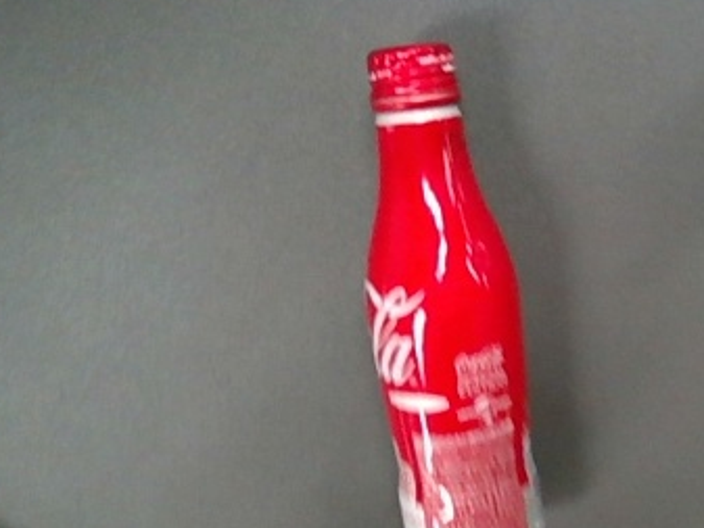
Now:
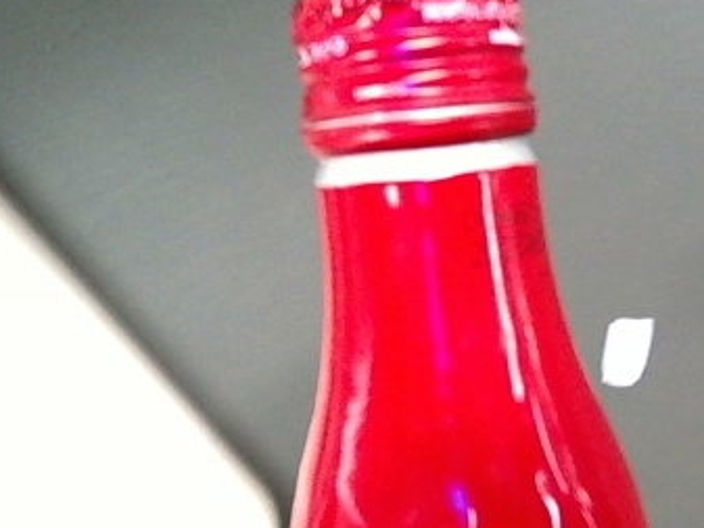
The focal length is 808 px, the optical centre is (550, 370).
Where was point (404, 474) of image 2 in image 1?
moved
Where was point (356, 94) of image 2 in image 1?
moved
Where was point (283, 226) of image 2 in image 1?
[30, 338]
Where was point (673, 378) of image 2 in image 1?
hidden
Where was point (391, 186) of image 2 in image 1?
moved
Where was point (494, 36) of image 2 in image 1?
moved
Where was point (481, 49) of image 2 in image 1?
moved
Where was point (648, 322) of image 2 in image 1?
hidden
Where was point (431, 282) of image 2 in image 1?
moved
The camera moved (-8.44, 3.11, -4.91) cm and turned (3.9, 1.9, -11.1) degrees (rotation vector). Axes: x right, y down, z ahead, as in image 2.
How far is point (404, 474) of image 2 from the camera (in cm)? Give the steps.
Match in image 1: it moved, so can't triangulate
Estimated depth ≈ 9.1 cm
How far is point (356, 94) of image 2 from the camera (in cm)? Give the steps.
Match in image 1: it moved, so can't triangulate
Estimated depth ≈ 8.8 cm
